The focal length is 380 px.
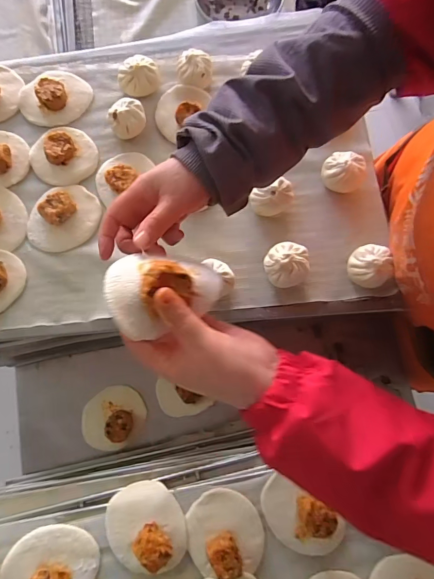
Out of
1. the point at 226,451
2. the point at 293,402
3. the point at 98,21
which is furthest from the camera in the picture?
the point at 98,21

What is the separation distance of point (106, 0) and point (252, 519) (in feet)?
2.79

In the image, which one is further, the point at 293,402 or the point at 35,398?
the point at 35,398

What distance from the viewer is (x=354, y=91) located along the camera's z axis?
1.158 feet

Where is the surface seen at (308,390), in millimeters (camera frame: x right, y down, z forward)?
(68, 74, 300)

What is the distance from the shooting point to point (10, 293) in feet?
1.58

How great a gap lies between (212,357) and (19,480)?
1.418 feet

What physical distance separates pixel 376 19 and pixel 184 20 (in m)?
0.46

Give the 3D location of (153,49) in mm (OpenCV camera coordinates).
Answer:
(-98, -370, 558)

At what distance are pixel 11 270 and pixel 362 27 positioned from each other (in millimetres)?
471

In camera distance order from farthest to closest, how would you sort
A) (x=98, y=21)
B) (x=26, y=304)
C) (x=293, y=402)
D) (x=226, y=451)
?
(x=98, y=21), (x=226, y=451), (x=26, y=304), (x=293, y=402)

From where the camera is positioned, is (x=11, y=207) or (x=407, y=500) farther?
(x=11, y=207)

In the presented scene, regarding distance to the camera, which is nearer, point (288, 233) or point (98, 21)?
point (288, 233)

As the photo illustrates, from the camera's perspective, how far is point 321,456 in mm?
296

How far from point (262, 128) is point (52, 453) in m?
0.55

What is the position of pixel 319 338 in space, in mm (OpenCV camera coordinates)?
(164, 77, 645)

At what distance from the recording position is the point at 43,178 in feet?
1.67

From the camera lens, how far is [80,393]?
60.9 cm

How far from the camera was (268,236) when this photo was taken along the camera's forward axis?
52.5cm

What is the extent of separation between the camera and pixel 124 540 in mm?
471

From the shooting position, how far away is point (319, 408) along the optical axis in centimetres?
29.2

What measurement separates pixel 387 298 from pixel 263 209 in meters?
0.20

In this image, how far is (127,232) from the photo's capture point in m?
0.38
